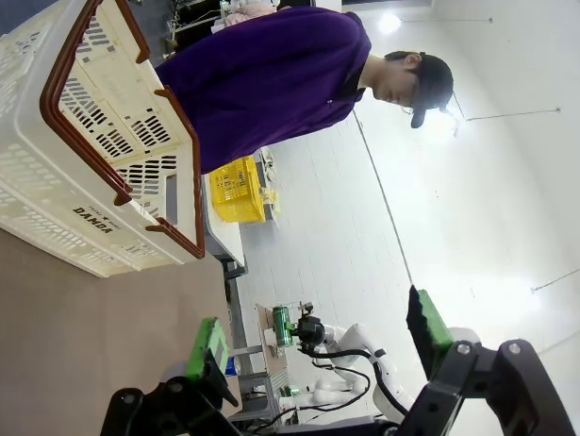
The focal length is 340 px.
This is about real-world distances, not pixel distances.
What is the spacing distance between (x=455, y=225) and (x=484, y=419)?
8.960ft

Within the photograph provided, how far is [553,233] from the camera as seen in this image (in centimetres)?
387.3

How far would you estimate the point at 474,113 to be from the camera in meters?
4.736

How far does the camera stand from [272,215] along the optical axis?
448.5cm

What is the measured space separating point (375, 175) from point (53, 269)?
15.532 ft

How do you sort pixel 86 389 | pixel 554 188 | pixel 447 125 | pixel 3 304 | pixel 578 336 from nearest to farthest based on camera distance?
1. pixel 3 304
2. pixel 86 389
3. pixel 578 336
4. pixel 554 188
5. pixel 447 125

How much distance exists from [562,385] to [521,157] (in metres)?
3.431

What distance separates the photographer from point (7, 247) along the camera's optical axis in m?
0.328

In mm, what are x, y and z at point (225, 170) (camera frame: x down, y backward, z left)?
(-213, -1503, 286)

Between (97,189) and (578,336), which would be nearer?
(97,189)

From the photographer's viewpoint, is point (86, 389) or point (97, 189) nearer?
point (97, 189)

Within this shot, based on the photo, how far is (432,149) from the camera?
4754mm

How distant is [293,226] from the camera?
4832 mm

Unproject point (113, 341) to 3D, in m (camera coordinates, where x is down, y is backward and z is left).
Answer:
(0.217, -0.527, 0.315)

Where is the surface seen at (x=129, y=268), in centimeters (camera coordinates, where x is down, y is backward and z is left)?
(8.3, -52.4, 26.7)

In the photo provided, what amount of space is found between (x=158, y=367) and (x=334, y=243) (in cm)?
407.6

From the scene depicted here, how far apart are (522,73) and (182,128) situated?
17.928ft

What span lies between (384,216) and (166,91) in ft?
14.309

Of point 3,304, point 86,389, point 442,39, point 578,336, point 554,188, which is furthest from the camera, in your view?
point 442,39

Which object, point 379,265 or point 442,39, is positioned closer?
point 379,265

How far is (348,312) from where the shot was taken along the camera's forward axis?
4308mm

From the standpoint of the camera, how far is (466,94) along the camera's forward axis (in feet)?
15.979

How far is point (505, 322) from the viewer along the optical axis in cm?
375.0
